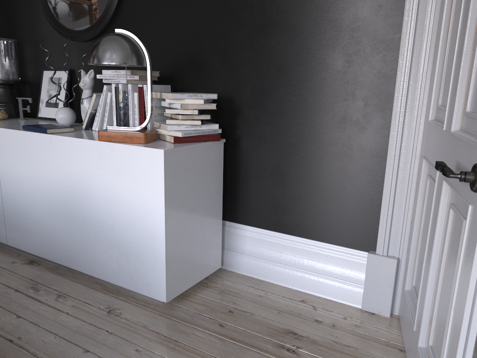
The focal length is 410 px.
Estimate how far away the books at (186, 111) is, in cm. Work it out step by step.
Edges: (165, 110), (204, 112)
Actual size ≈ 22.9 cm
Size in the image = √((204 - 165)² + (112 - 110)²) = 39 px
Distance = focal length × actual size / size in the image = 410 × 22.9 / 39 = 240.7 cm
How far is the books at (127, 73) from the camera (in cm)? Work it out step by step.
Edges: (101, 72), (159, 73)
Actual size ≈ 36.7 cm
Size in the image = √((159 - 101)² + (73 - 72)²) = 58 px
Distance = focal length × actual size / size in the image = 410 × 36.7 / 58 = 259.4 cm
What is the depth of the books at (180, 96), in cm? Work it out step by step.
Edges: (152, 95), (217, 96)
Actual size ≈ 37.7 cm
Size in the image = √((217 - 152)² + (96 - 95)²) = 65 px
Distance = focal length × actual size / size in the image = 410 × 37.7 / 65 = 237.8 cm
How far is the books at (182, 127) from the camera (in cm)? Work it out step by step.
Edges: (154, 126), (218, 126)
Actual size ≈ 38.3 cm
Size in the image = 218 - 154 = 64 px
Distance = focal length × actual size / size in the image = 410 × 38.3 / 64 = 245.4 cm
